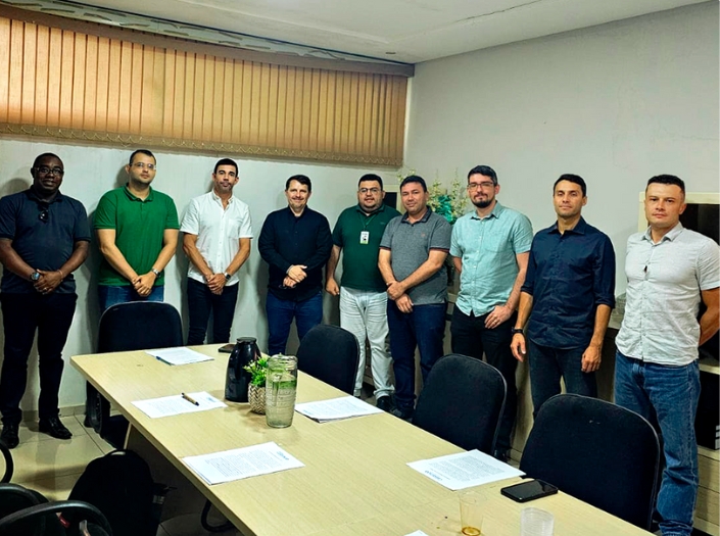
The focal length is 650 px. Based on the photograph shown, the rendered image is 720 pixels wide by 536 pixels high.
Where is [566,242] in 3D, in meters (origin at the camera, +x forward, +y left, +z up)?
(3.46, -1.10, 0.14)

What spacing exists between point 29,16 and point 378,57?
262 centimetres

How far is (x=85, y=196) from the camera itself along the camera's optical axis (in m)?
4.53

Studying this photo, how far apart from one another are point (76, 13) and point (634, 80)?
11.7 ft

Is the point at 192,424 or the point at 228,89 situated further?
the point at 228,89

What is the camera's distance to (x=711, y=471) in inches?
124

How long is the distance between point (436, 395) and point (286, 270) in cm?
250

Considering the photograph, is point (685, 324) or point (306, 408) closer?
point (306, 408)

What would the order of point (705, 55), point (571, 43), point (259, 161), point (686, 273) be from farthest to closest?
1. point (259, 161)
2. point (571, 43)
3. point (705, 55)
4. point (686, 273)

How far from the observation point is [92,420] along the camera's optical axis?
304 cm

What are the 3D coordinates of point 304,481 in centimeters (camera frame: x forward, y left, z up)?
(180, 15, -59)

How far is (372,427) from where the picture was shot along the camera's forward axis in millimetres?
2289

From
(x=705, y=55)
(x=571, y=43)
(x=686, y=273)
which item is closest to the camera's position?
(x=686, y=273)

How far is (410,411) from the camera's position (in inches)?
182

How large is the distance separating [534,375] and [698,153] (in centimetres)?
152

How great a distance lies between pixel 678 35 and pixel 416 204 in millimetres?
1858

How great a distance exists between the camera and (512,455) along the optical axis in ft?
13.5

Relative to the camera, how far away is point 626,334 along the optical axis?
3.16 meters

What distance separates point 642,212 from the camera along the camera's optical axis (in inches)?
135

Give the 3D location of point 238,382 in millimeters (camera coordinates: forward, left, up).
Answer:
(2475, 462, -435)

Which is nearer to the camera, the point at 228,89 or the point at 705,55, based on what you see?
the point at 705,55

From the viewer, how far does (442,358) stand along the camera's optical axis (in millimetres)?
2592

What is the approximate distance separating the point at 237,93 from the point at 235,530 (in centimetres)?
328
